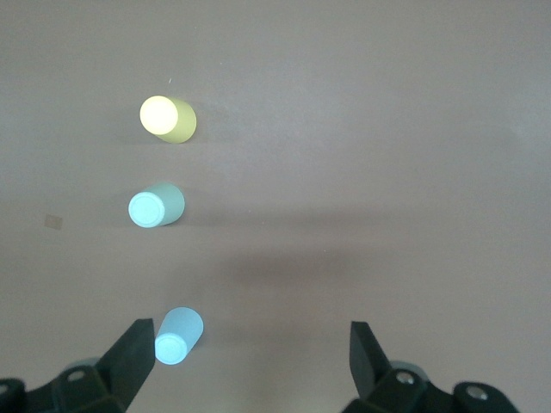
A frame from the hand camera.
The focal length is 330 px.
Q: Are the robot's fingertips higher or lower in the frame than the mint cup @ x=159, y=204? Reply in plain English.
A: The robot's fingertips are lower in the frame.
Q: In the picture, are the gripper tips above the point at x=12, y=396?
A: Yes.
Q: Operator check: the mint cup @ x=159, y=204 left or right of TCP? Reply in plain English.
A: Pretty sure it's left.
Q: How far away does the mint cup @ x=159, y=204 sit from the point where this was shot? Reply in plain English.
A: Somewhere near 19.9 inches.
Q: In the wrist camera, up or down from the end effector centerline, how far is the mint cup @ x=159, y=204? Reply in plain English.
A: 1.0 inches up in the tool frame.
